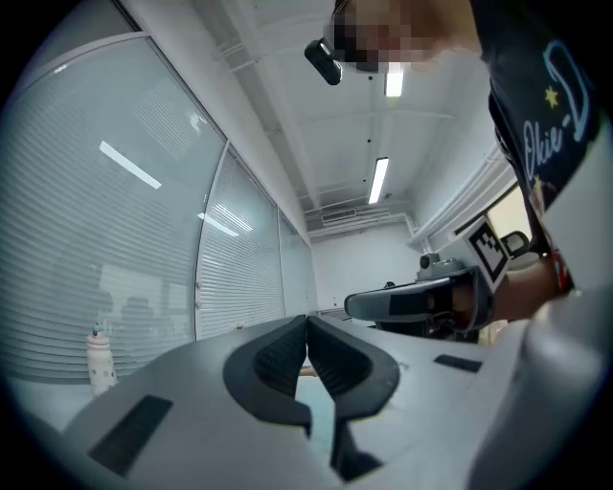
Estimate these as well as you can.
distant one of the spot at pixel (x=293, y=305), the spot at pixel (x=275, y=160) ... spot at pixel (x=275, y=160)
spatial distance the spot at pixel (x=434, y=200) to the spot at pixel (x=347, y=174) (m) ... 1.93
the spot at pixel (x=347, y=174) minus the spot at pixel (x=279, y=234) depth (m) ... 0.96
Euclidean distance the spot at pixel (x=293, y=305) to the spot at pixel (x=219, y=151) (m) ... 1.85
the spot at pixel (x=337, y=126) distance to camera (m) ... 1.86
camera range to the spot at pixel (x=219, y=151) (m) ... 0.91
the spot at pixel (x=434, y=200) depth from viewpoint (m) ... 2.34
